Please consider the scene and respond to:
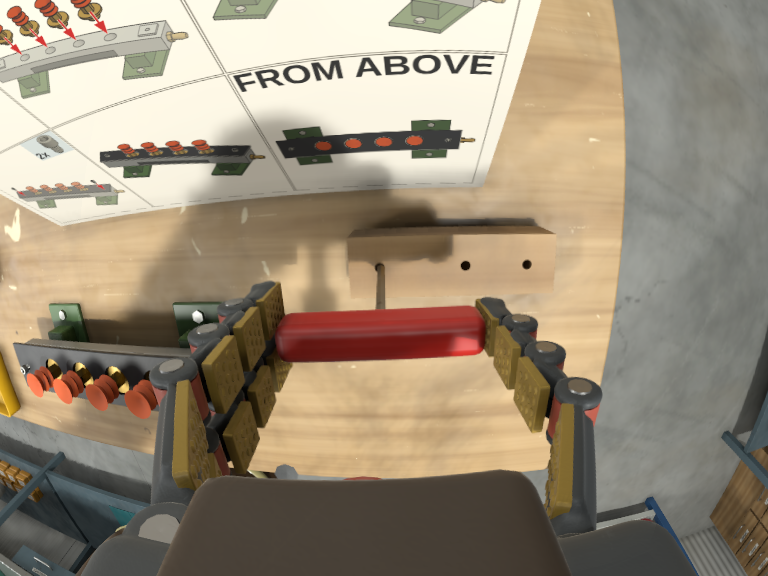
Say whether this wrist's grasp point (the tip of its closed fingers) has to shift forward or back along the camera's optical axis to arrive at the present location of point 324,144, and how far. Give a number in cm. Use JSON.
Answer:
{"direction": "forward", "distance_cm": 6.0}

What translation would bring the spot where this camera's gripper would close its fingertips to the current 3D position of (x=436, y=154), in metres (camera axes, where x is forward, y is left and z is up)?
(0.073, -0.036, 0.107)

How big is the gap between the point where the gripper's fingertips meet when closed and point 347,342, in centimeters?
1.7

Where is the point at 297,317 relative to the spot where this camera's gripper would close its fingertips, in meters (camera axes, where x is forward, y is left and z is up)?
(-0.001, 0.036, 0.008)

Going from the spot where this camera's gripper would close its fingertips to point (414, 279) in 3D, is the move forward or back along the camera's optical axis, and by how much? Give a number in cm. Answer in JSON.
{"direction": "forward", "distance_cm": 10.5}

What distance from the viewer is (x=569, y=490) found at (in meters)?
0.068

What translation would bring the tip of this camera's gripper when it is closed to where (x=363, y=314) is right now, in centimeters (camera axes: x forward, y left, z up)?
(-0.1, 0.7, 0.9)

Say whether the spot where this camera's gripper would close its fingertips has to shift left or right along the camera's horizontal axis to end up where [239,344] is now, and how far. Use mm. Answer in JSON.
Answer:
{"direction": "left", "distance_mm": 49}

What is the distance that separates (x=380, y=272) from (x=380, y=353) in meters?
0.100

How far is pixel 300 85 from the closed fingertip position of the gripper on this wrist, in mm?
128

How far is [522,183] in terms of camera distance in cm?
28.6

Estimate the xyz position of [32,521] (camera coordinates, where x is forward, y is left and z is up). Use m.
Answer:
(1.696, 2.655, -1.764)

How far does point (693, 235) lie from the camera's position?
43.09 inches

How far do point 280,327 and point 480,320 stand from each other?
3.28 inches

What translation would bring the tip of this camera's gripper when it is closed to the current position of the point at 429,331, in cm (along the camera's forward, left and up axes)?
(-1.1, -2.0, 0.3)

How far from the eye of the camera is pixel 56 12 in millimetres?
94

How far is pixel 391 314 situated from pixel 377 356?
0.019 m

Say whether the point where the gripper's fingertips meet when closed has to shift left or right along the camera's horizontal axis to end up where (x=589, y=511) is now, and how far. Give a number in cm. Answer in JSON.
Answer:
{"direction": "right", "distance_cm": 4.5}

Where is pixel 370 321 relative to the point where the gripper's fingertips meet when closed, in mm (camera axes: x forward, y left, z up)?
(-8, 4, 7)

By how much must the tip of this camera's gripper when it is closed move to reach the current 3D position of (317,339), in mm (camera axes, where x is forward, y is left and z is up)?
(-11, 26, -1)
